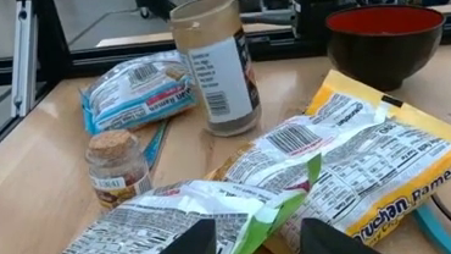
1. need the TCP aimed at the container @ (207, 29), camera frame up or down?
Up.
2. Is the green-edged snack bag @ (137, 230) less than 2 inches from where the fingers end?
No.
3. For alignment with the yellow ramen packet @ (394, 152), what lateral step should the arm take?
3.6 inches right.
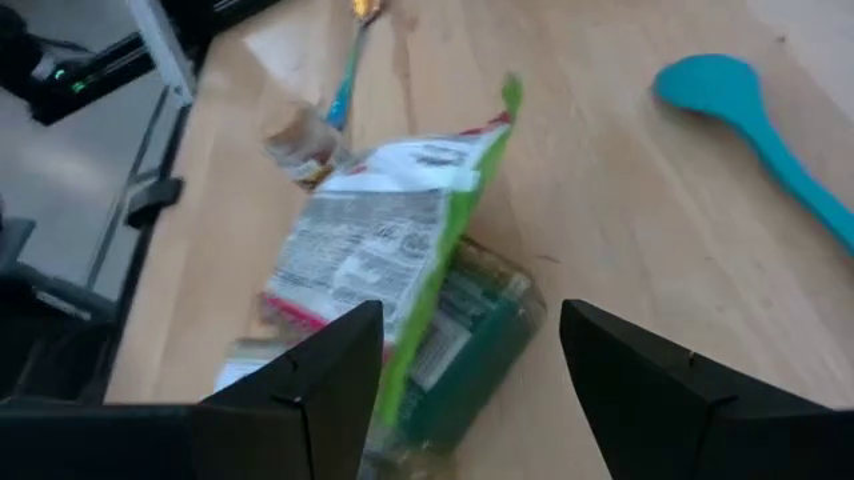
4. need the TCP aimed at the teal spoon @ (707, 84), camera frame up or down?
Up.
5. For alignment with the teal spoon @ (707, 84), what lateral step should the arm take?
4.6 inches right.
